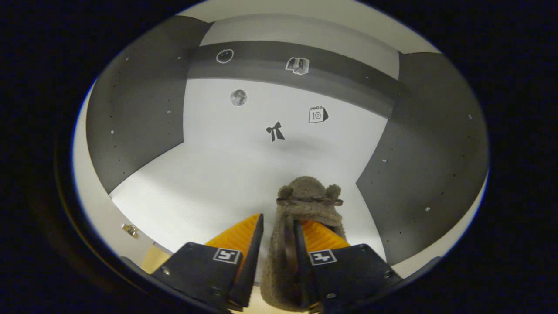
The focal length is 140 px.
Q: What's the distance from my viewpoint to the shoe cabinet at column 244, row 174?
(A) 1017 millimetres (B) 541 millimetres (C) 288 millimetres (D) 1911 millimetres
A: (C)
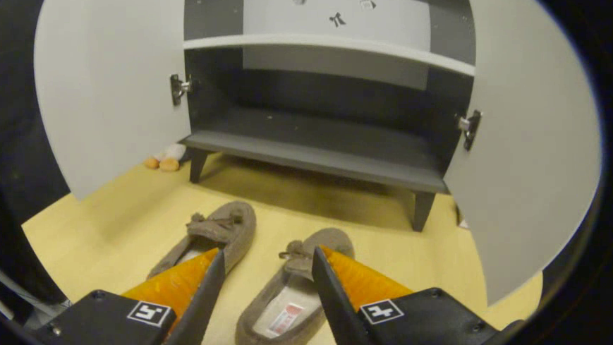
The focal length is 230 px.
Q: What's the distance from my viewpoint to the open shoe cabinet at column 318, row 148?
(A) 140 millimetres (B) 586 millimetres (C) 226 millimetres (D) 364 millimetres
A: (D)
